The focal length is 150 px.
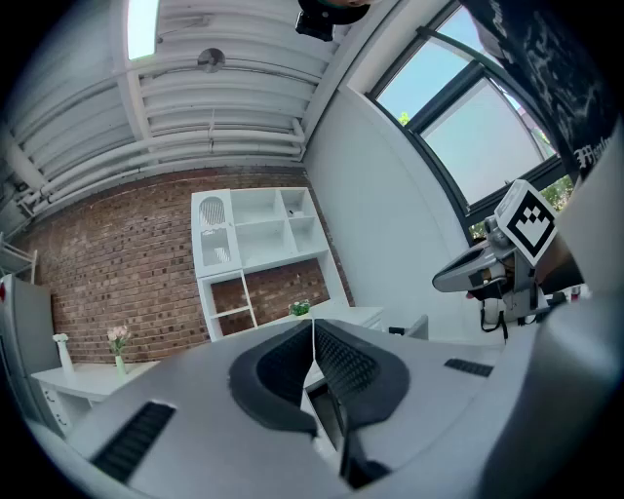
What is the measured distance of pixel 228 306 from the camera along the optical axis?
1047 mm

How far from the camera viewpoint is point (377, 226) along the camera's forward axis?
3.931 feet

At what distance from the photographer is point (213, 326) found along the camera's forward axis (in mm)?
741

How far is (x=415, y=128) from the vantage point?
0.84 meters

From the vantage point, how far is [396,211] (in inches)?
40.59

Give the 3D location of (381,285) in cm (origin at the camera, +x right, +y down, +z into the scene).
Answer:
(64.6, 33.9, 125.9)

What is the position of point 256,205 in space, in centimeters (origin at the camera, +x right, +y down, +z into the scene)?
(-51.5, -41.0, 131.3)

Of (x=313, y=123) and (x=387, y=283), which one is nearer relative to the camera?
(x=387, y=283)

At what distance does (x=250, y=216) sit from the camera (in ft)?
4.19

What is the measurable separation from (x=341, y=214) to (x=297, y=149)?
94.3 centimetres

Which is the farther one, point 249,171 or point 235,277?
point 249,171

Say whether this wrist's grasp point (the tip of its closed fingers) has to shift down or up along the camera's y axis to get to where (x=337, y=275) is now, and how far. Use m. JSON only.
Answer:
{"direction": "down", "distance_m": 0.170}

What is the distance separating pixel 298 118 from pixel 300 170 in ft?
2.25

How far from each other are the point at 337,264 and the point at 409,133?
1433mm

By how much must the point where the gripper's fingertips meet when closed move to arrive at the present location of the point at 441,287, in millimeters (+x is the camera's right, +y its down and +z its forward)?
(186, 4, 64)

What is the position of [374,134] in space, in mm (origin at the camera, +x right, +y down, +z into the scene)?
(533, -957, 1001)

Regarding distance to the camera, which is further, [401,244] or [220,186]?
[220,186]

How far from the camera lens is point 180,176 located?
3.880ft

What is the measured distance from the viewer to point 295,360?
83 millimetres

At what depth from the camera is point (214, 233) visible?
0.90 m

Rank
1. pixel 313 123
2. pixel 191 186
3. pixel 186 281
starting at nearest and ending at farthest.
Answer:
pixel 186 281, pixel 191 186, pixel 313 123

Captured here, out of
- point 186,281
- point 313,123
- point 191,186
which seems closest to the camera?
point 186,281

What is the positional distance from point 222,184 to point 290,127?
1118mm

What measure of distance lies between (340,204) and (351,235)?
0.36 meters

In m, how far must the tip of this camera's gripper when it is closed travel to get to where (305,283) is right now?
1.31

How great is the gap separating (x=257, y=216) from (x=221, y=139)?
2.937 feet

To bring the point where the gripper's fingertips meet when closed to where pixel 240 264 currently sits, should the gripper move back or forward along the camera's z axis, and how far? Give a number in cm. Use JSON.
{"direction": "forward", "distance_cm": 79.3}
